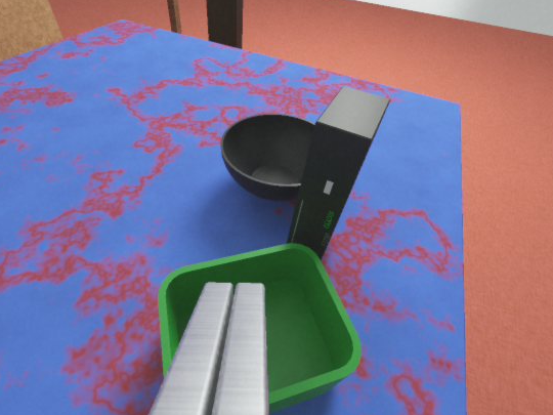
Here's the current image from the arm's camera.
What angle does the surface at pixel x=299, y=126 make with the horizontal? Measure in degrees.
79
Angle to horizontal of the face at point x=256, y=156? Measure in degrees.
44
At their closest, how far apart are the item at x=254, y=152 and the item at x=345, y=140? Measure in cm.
0.7
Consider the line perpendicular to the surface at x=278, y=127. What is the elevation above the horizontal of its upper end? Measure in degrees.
19
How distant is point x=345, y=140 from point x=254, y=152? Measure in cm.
21.7
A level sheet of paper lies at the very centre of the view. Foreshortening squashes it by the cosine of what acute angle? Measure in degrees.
42
